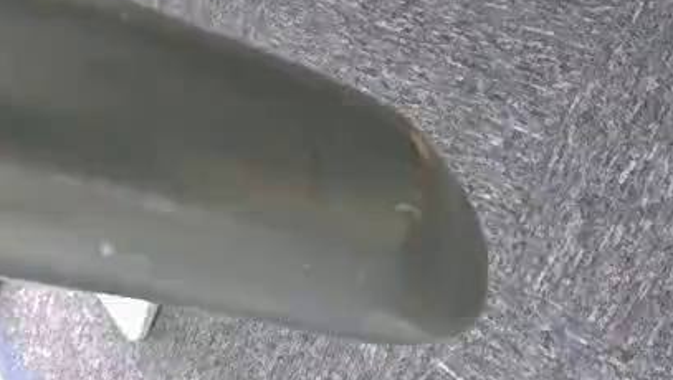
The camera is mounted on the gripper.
<question>The spot at (625,329) is how far from the spot at (625,200), in inches?</question>
<answer>5.4</answer>
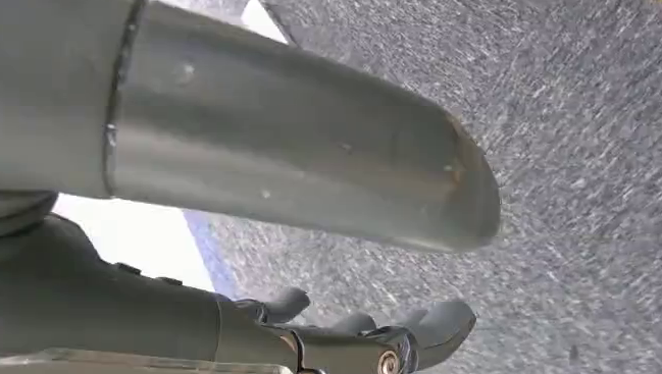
<question>The spot at (555,71) is how far from the spot at (571,161), in inches?</question>
<answer>6.2</answer>
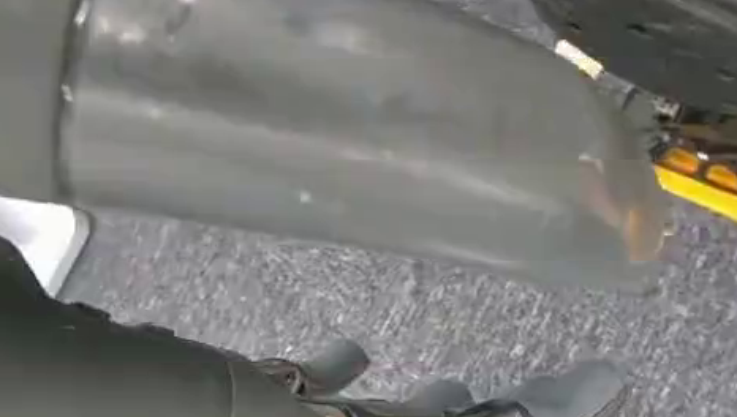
<question>The spot at (639,335) is how far from the spot at (718,359), in inches?</question>
<answer>3.6</answer>
